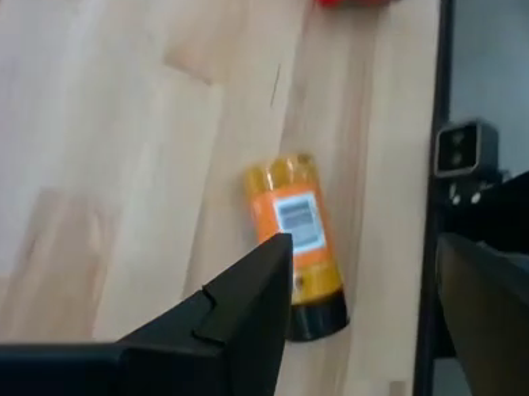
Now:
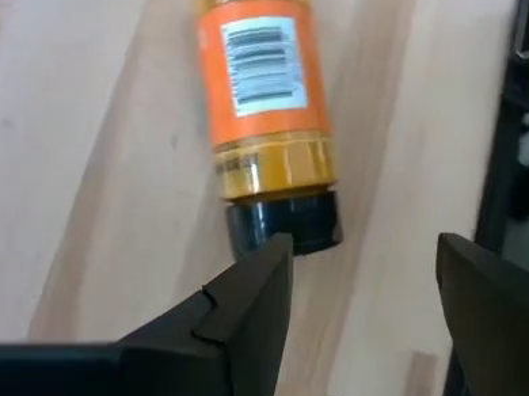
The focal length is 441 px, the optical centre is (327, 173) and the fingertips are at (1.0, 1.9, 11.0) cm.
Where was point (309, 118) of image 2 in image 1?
[327, 252]
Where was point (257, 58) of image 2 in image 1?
[294, 220]
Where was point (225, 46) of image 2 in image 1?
[276, 215]
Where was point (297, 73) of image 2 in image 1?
[319, 226]
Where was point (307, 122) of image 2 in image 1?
[326, 255]
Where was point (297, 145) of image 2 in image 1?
[321, 270]
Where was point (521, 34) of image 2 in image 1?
[437, 159]
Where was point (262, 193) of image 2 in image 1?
[304, 302]
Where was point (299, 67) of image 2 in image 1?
[319, 221]
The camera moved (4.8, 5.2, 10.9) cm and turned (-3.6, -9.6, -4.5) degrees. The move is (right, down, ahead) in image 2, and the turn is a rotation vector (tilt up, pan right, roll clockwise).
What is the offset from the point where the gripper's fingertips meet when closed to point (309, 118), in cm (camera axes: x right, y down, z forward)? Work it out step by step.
In image 1: (327, 252)
Lens distortion: small
Corrected for the turn = (327, 252) rotated by (3.6, 9.6, 4.5) degrees = (396, 227)
Parallax in y = 227 − 118 = 109 px
Pixels from centre = 227 − 173 = 54 px
Depth = (focal length × move down − pixels from centre × move ahead) / parallax = (441 × 5.2 − 54 × 10.9) / 109 = (2293.2 − 588.6) / 109 = 1704.6 / 109 = 15.6 cm
Right of the camera = (x − centre x) × depth / focal length = (309 − 327) × 15.6 / 441 = -0.6 cm
Down from the camera = (y − centre y) × depth / focal length = (118 − 173) × 15.6 / 441 = -1.9 cm
Offset = (right, down, depth) − fingertips = (-0.6, -1.9, 15.6) − (1.0, 1.9, 11.0) = (-1.6, -3.8, 4.6) cm
Is that point where the fingertips would close? no
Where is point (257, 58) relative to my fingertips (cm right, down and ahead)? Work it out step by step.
In image 1: (294, 220)
Lens distortion: small
Corrected for the turn = (294, 220) rotated by (3.6, 9.6, 4.5) degrees = (366, 192)
Parallax in y = 192 − 58 = 134 px
Pixels from centre = 192 − 173 = 19 px
Depth = (focal length × move down − pixels from centre × move ahead) / parallax = (441 × 5.2 − 19 × 10.9) / 134 = (2293.2 − 207.1) / 134 = 2086.1 / 134 = 15.6 cm
Right of the camera = (x − centre x) × depth / focal length = (257 − 327) × 15.6 / 441 = -2.5 cm
Down from the camera = (y − centre y) × depth / focal length = (58 − 173) × 15.6 / 441 = -4.1 cm
Offset = (right, down, depth) − fingertips = (-2.5, -4.1, 15.6) − (1.0, 1.9, 11.0) = (-3.5, -6.0, 4.6) cm
Is that point where the fingertips would close? no
